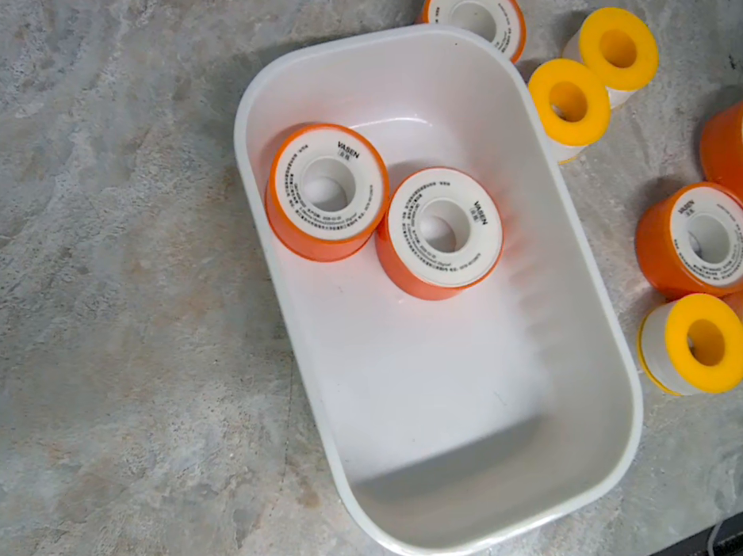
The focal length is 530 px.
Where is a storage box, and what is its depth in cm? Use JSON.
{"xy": [431, 404], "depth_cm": 31.3}
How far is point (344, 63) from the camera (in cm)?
28.4
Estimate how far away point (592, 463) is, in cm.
27.4
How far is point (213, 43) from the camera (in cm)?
33.8
